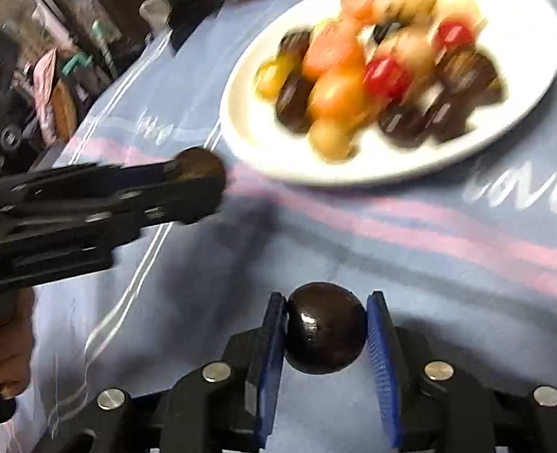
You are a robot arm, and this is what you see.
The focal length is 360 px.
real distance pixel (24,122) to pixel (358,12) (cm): 408
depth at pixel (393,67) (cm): 18
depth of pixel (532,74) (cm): 16
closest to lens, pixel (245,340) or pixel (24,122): pixel (245,340)
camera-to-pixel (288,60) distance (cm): 25
